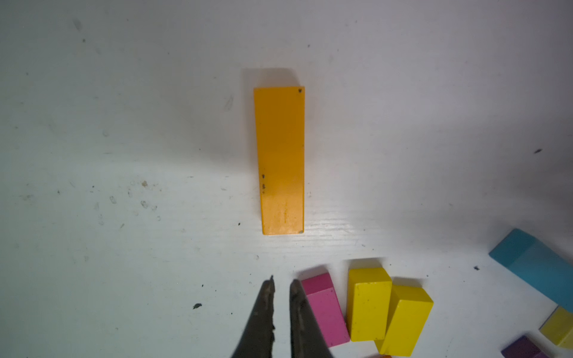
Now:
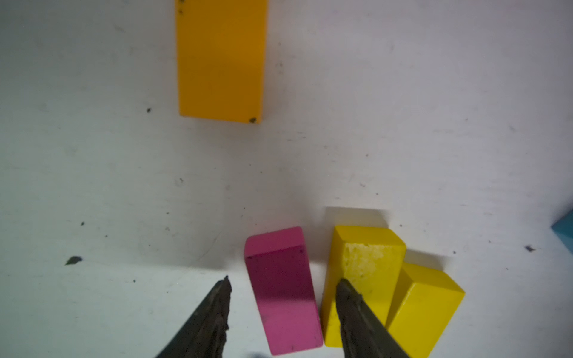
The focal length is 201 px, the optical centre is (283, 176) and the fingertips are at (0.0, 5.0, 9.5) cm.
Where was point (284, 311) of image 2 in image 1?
[324, 324]
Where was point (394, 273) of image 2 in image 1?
[386, 296]
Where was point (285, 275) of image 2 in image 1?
[323, 303]
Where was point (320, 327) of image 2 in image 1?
[347, 330]
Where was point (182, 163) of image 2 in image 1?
[258, 248]
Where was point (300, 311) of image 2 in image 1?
[334, 322]
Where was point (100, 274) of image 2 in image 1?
[212, 312]
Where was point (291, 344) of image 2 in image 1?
[330, 342]
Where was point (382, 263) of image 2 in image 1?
[378, 292]
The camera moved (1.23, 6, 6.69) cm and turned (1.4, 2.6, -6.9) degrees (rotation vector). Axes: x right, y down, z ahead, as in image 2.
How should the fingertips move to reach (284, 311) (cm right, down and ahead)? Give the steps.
Same point in image 1: (324, 324)
Lens distortion: small, but non-square pixels can throw off triangulation
Depth by eye ≈ 10.2 cm
Right of the camera ≈ 0.0 cm
Down from the camera ≈ 6.4 cm
From the fingertips = (right, down, depth) − fingertips = (0.0, 6.4, 10.2) − (0.0, 5.0, 9.5) = (0.0, 1.4, 0.7) cm
Between the fingers? maybe
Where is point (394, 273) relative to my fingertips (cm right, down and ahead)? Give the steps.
Same point in image 1: (386, 296)
Lens distortion: small, but non-square pixels can throw off triangulation
Depth by eye ≈ 9.6 cm
Right of the camera ≈ 5.3 cm
Down from the camera ≈ 4.3 cm
From the fingertips = (right, down, depth) − fingertips = (5.3, 4.3, 9.6) − (0.0, 5.0, 9.5) = (5.3, -0.7, 0.1) cm
Between the fingers? no
